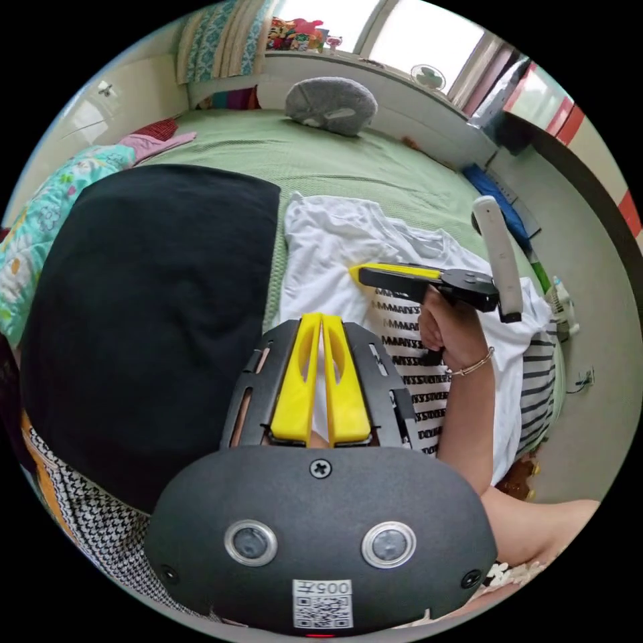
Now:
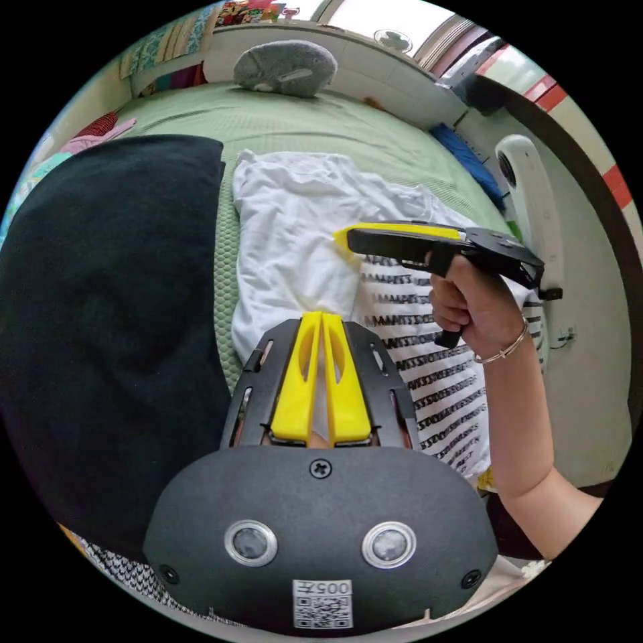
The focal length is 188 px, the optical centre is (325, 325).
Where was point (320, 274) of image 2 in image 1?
[343, 298]
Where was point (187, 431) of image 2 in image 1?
[230, 381]
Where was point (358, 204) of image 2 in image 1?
[380, 245]
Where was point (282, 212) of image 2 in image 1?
[320, 248]
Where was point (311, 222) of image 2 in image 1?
[340, 257]
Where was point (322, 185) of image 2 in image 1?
[353, 228]
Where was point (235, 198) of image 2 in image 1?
[286, 232]
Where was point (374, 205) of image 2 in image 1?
[394, 248]
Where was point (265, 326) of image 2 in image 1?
hidden
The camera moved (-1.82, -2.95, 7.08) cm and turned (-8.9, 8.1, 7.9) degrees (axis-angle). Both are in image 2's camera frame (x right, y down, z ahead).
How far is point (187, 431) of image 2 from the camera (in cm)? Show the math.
Match in image 1: (230, 381)
Lens distortion: too large to triangulate
Estimated depth ≈ 10.1 cm
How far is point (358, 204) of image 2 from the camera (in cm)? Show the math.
Match in image 1: (380, 245)
Lens distortion: too large to triangulate
Estimated depth ≈ 29.5 cm
